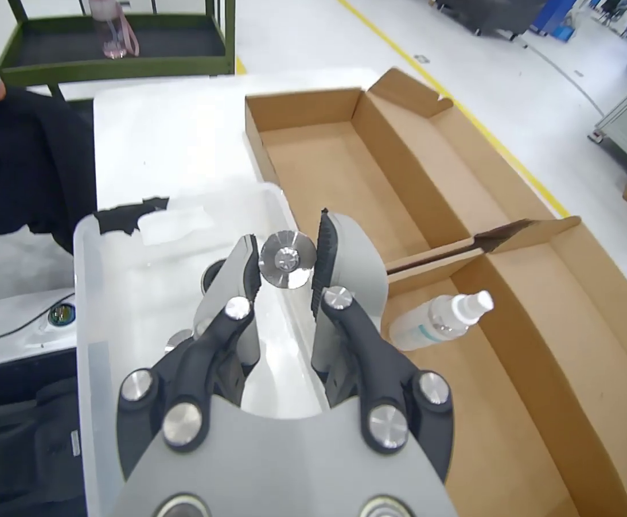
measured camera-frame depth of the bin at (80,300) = 206 mm
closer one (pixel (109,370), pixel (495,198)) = Pixel (109,370)
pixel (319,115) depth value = 467 mm
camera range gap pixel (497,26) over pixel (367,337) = 2328 mm
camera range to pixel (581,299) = 385 mm
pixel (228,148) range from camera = 427 mm
